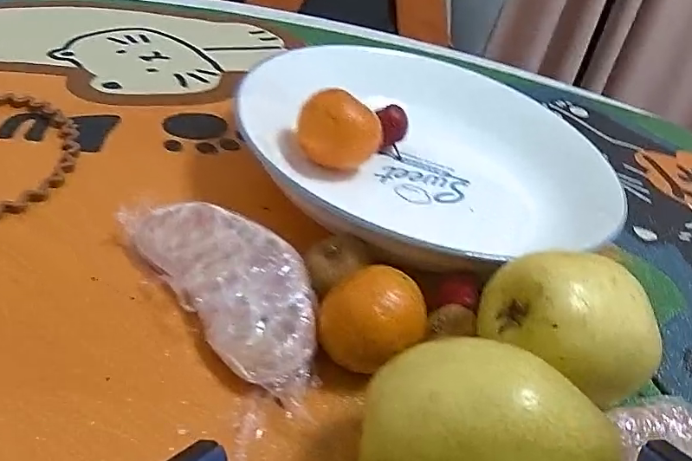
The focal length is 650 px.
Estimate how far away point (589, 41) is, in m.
1.603
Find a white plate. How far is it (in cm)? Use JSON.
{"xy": [486, 178], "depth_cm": 36.4}
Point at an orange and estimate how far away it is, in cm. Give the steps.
Location: (371, 315)
Edge pixels: (323, 349), (419, 286)
Span in pixels = sqrt((419 - 323)^2 + (349 - 286)^2) = 115 px
True span: about 4.0 cm
Depth = focal length * true span / span in pixels = 650 * 4.0 / 115 = 22.6 cm
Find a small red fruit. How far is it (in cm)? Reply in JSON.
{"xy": [395, 120], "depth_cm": 34.0}
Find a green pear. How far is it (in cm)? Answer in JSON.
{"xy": [481, 444], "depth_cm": 16.4}
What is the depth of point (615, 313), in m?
0.212
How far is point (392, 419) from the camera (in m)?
0.172
